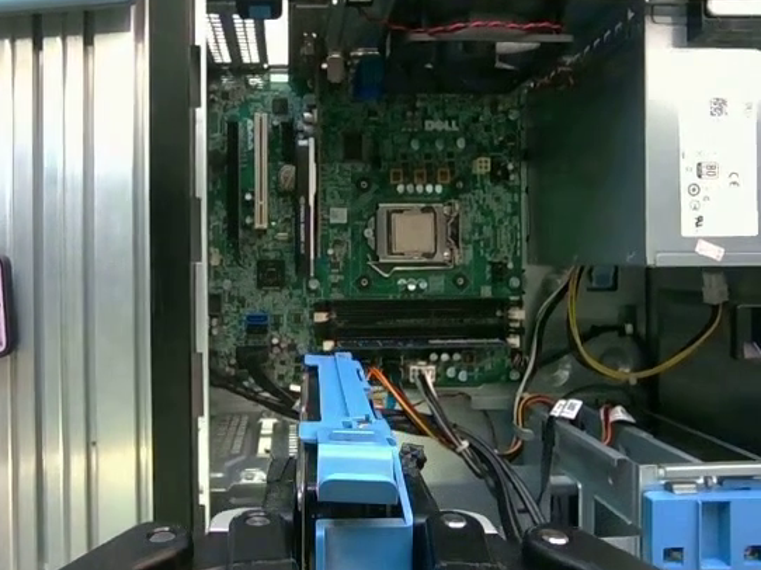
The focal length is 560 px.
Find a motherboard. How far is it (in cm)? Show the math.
Location: (365, 228)
Edges: (364, 358), (366, 101)
Apparent span = sqrt((366 - 364)^2 + (358 - 101)^2) = 257 px
Physical span ≈ 19.7 cm
Depth = focal length * physical span / apparent span = 560 * 19.7 / 257 = 42.9 cm
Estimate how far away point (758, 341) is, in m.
0.300
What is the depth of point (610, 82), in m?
0.326
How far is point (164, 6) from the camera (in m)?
0.267
